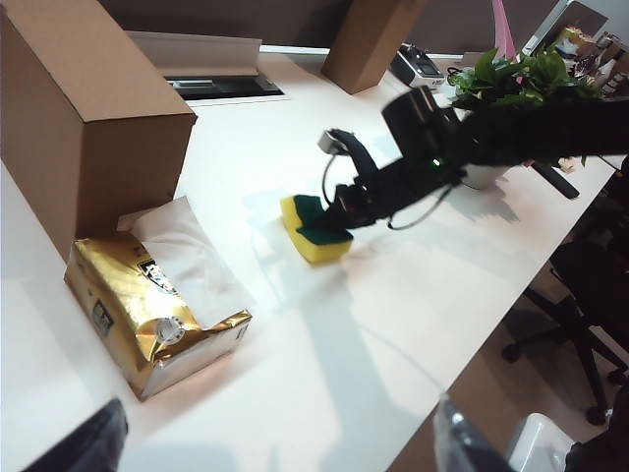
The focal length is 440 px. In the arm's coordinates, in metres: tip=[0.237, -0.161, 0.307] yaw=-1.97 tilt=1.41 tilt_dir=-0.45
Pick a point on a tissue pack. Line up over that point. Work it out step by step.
Tissue pack: pixel (153, 336)
Spot straight below the gripper: below the picture
Error right in the picture ≈ -0.049 m
Error up in the picture ≈ 0.171 m
Picture right, in the arm's axes = (cos(yaw), sin(yaw)) = (cos(-1.97), sin(-1.97)) = (-0.389, -0.921)
Picture up, in the arm's axes = (-sin(yaw), cos(yaw)) = (0.921, -0.389)
Move = error right × picture right + error up × picture up = -0.049 × (-0.389, -0.921) + 0.171 × (0.921, -0.389) = (0.177, -0.021) m
Goal = tip + move = (0.237, -0.161) + (0.177, -0.021) = (0.414, -0.182) m
Length of the move = √(0.177² + (-0.021)²) = 0.178 m
Lined up before the move (within 0.02 m)? 0.178 ≥ 0.02, so no
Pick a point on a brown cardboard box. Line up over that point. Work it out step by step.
Brown cardboard box: pixel (96, 127)
Spot straight below the gripper: below the picture
Error right in the picture ≈ -0.128 m
Error up in the picture ≈ 0.244 m
Picture right, in the arm's axes = (cos(yaw), sin(yaw)) = (cos(-1.97), sin(-1.97)) = (-0.389, -0.921)
Picture up, in the arm's axes = (-sin(yaw), cos(yaw)) = (0.921, -0.389)
Move = error right × picture right + error up × picture up = -0.128 × (-0.389, -0.921) + 0.244 × (0.921, -0.389) = (0.275, 0.023) m
Goal = tip + move = (0.237, -0.161) + (0.275, 0.023) = (0.512, -0.138) m
Length of the move = √(0.275² + 0.023²) = 0.276 m
Lined up before the move (within 0.02 m)? 0.276 ≥ 0.02, so no
